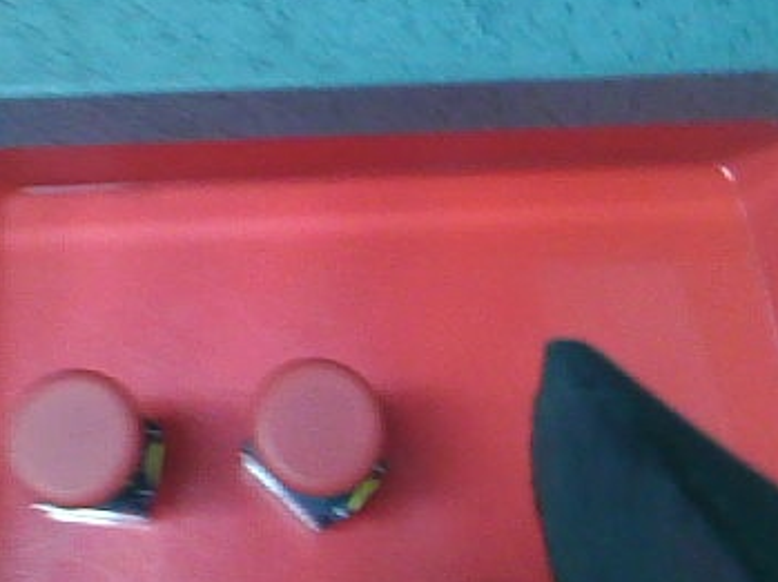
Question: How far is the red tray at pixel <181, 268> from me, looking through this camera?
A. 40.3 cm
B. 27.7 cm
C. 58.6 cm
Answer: A

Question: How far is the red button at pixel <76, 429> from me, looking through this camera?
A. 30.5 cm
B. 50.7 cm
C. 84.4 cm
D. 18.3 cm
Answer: A

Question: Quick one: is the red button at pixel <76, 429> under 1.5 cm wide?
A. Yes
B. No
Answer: B

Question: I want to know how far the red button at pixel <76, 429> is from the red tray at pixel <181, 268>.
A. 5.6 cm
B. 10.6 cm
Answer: B

